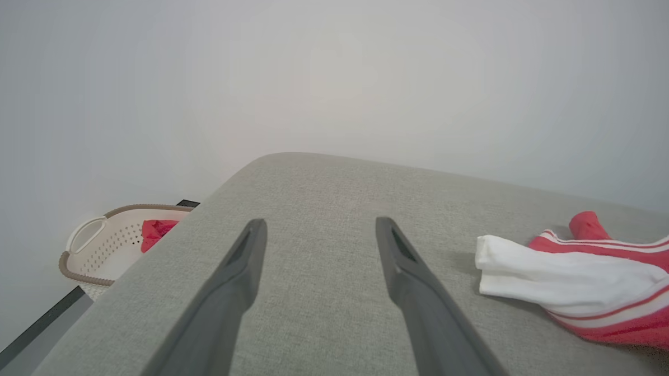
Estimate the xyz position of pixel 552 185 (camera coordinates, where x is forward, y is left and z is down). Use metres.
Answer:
(0.625, -0.497, -0.006)

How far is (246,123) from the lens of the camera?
69.0 cm

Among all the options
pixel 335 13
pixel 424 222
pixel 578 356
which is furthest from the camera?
pixel 335 13

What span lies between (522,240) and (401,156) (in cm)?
38.5

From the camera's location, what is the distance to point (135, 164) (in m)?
0.712

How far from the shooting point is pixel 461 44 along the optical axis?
0.511m

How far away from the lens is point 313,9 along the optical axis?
0.523m

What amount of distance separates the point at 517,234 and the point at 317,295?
0.227m

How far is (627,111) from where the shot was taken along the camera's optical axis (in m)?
0.523

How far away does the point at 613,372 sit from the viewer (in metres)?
0.191

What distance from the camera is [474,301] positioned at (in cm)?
23.4

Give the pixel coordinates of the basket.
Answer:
[103, 244]

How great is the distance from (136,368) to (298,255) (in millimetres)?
152

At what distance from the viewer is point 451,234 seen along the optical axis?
298 mm

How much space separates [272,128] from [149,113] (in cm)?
34.7

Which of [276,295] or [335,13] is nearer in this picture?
[276,295]

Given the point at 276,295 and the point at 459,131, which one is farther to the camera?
the point at 459,131

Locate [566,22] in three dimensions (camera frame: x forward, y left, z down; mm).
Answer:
(465, -410, -292)
